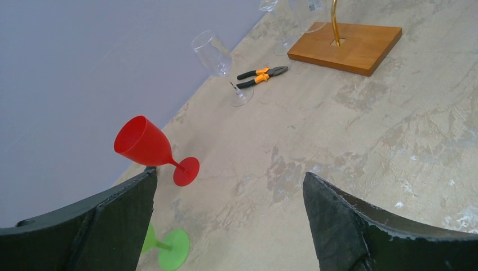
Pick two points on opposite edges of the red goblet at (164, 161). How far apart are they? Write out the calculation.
True size ≈ 18.3 cm
Endpoints: (122, 127), (190, 182)
Apparent size = √((190 − 122)² + (182 − 127)²) = 87 px
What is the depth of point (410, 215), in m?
0.320
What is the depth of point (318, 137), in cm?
45.2
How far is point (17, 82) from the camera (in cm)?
47.9
